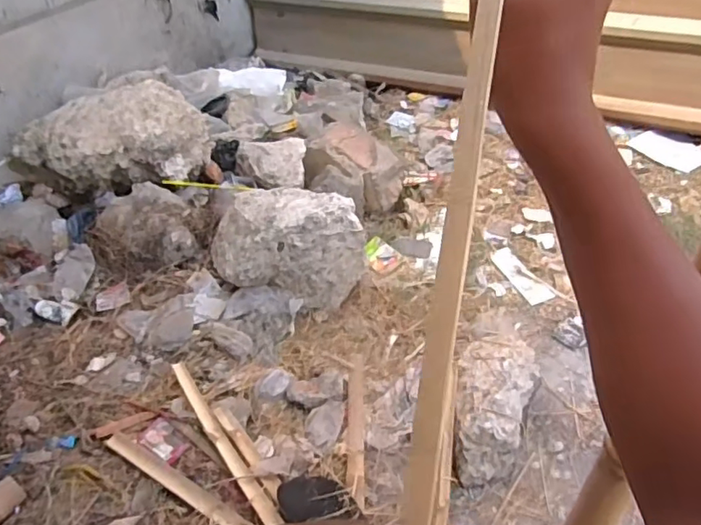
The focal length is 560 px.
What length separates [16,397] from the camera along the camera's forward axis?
1086 millimetres

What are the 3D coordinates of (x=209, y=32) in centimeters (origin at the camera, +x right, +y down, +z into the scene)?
(-50.8, -83.2, 203.6)

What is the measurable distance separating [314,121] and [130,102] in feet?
1.75

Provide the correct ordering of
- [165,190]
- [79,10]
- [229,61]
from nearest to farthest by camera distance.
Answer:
1. [165,190]
2. [79,10]
3. [229,61]

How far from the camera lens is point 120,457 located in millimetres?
996

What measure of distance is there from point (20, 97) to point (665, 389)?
1.71 m

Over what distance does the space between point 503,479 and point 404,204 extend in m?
0.77

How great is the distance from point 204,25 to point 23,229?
1045 millimetres

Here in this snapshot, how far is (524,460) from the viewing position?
3.314 ft

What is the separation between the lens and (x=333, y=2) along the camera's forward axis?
2.15 metres

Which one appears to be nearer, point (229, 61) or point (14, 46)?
point (14, 46)

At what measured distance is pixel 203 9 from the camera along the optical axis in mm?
1976

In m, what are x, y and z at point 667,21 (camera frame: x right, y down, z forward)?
(0.918, -0.699, 1.638)

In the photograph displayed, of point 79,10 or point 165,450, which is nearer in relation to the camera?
point 165,450

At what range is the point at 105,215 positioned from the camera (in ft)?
4.42

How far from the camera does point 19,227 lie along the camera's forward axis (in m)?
1.34

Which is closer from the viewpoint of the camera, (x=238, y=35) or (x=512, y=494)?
(x=512, y=494)

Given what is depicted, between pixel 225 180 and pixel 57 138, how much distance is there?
0.40 metres

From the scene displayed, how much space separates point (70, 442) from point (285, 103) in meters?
1.20

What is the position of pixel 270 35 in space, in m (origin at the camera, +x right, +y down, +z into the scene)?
(-0.318, -0.896, 2.228)

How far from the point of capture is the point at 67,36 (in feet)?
5.22

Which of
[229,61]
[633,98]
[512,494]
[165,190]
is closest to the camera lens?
[512,494]

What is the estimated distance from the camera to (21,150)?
138.5cm
